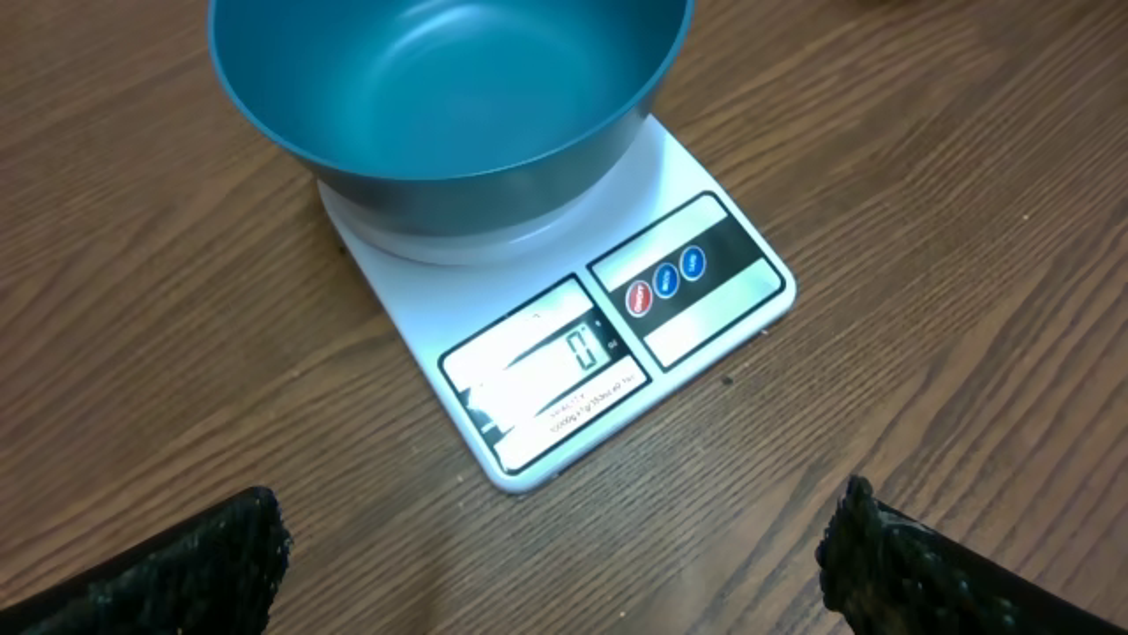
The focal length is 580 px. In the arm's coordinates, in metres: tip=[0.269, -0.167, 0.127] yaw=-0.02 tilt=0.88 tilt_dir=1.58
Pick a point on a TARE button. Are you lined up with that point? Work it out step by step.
TARE button: pixel (691, 256)
Going straight down, the gripper lands at: (575, 553)
Gap right in the picture ≈ 0.050 m
Gap up in the picture ≈ 0.117 m
Picture right, in the arm's axes = (cos(yaw), sin(yaw)) = (cos(-0.02), sin(-0.02)) = (1.000, -0.020)
Picture up, in the arm's axes = (-sin(yaw), cos(yaw)) = (0.020, 1.000)
Move = gap right * picture right + gap up * picture up = 0.050 * (1.000, -0.020) + 0.117 * (0.020, 1.000) = (0.052, 0.116) m
Goal = tip + move = (0.269, -0.167) + (0.052, 0.116) = (0.321, -0.051) m
Length of the move = sqrt(0.052^2 + 0.116^2) = 0.127 m
Lined up (within 0.02 m)? 0.127 >= 0.02, so no
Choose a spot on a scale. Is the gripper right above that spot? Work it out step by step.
Scale: pixel (570, 311)
Going straight down, the gripper lands at: (575, 553)
Gap right in the picture ≈ -0.003 m
Gap up in the picture ≈ 0.091 m
Picture right, in the arm's axes = (cos(yaw), sin(yaw)) = (cos(-0.02), sin(-0.02)) = (1.000, -0.020)
Picture up, in the arm's axes = (-sin(yaw), cos(yaw)) = (0.020, 1.000)
Move = gap right * picture right + gap up * picture up = -0.003 * (1.000, -0.020) + 0.091 * (0.020, 1.000) = (-0.001, 0.091) m
Goal = tip + move = (0.269, -0.167) + (-0.001, 0.091) = (0.268, -0.076) m
Length of the move = sqrt((-0.001)^2 + 0.091^2) = 0.091 m
Lined up (within 0.02 m)? 0.091 >= 0.02, so no
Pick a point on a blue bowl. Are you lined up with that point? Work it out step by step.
Blue bowl: pixel (460, 106)
Going straight down, the gripper lands at: (575, 553)
Gap right in the picture ≈ -0.053 m
Gap up in the picture ≈ 0.186 m
Picture right, in the arm's axes = (cos(yaw), sin(yaw)) = (cos(-0.02), sin(-0.02)) = (1.000, -0.020)
Picture up, in the arm's axes = (-sin(yaw), cos(yaw)) = (0.020, 1.000)
Move = gap right * picture right + gap up * picture up = -0.053 * (1.000, -0.020) + 0.186 * (0.020, 1.000) = (-0.049, 0.187) m
Goal = tip + move = (0.269, -0.167) + (-0.049, 0.187) = (0.220, 0.020) m
Length of the move = sqrt((-0.049)^2 + 0.187^2) = 0.193 m
Lined up (within 0.02 m)? 0.193 >= 0.02, so no
